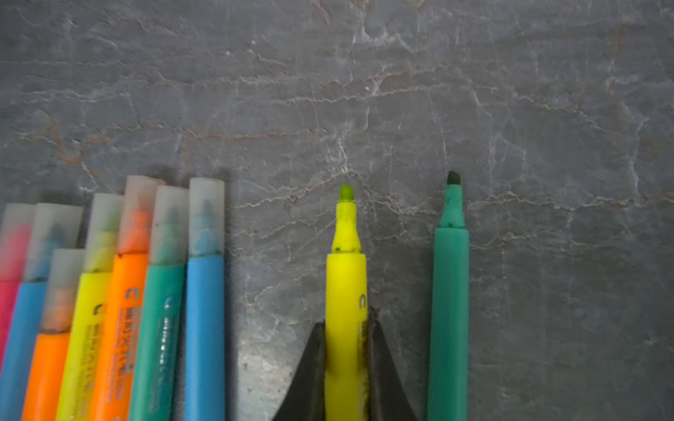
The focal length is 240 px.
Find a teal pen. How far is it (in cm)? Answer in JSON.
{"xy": [450, 291], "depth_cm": 10.3}
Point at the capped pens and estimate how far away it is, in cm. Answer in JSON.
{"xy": [125, 291], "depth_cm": 10.9}
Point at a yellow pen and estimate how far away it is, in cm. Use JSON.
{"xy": [346, 277], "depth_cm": 8.4}
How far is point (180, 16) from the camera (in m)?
0.143
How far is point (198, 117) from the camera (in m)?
0.133
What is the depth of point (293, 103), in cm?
13.2
